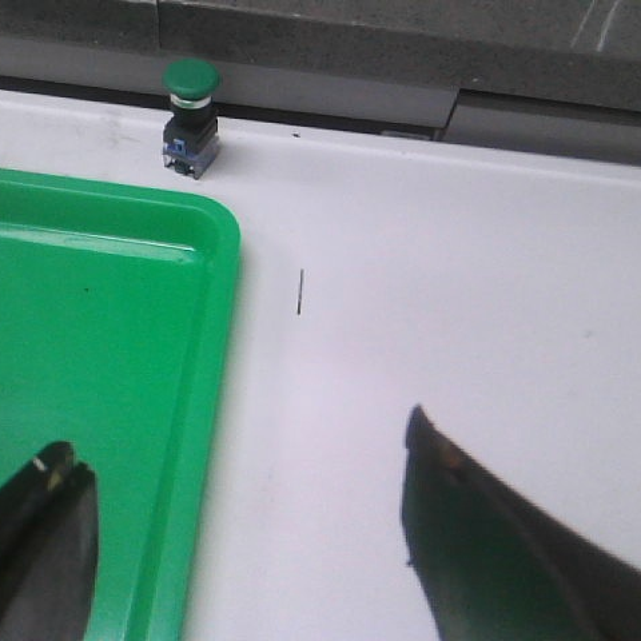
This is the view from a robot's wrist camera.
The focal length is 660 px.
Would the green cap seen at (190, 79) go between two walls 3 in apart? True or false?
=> True.
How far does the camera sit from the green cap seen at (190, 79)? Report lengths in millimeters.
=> Looks like 440 mm.
